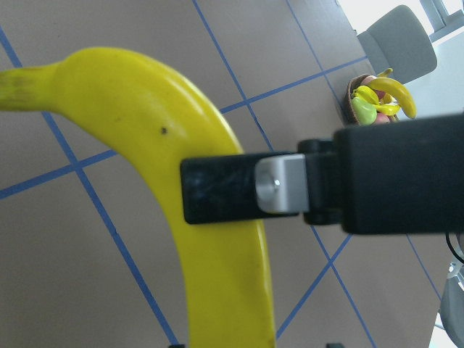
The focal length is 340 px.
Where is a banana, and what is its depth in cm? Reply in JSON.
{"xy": [387, 85], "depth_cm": 101.7}
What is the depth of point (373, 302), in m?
0.814
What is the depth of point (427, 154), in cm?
11.7
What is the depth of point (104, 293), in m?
0.425
